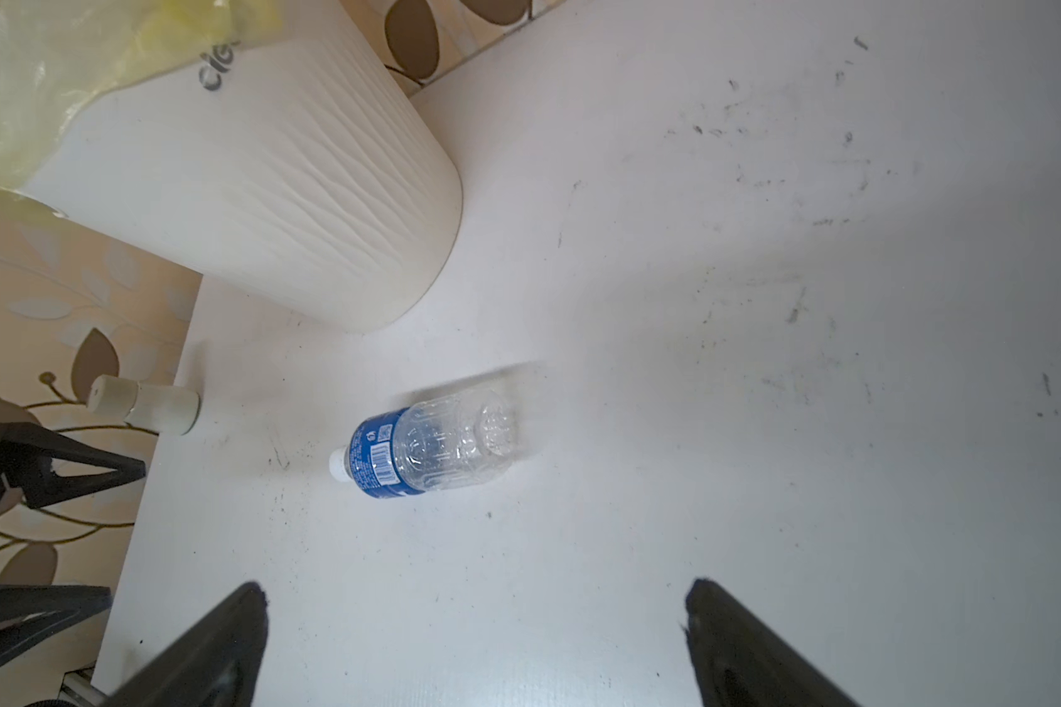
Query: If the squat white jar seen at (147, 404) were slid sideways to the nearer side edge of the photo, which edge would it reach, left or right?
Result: Left
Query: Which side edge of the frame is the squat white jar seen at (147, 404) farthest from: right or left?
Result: Right
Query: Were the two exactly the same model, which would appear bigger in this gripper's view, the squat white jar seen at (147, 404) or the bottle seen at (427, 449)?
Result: The bottle
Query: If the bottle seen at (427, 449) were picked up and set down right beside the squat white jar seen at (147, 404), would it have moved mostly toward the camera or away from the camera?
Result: Away from the camera
